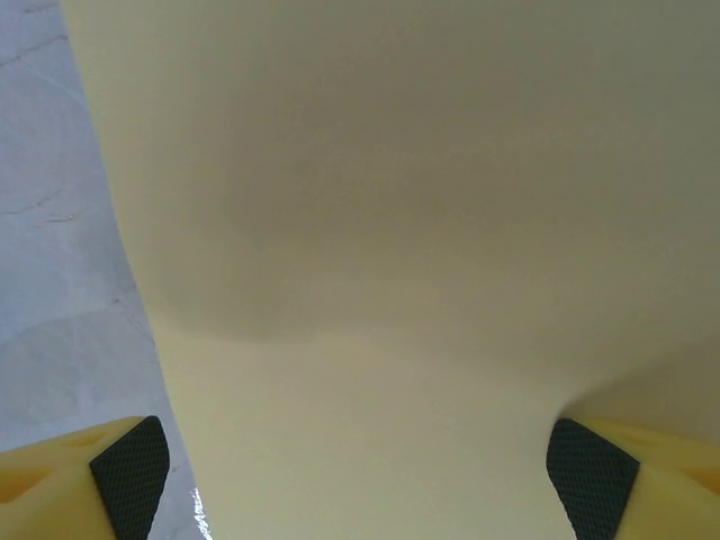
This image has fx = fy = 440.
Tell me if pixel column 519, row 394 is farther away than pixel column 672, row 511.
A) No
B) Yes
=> B
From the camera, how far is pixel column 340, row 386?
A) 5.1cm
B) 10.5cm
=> B
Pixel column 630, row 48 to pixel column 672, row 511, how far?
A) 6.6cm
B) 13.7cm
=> A
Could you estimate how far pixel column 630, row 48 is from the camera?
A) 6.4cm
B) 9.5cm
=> A
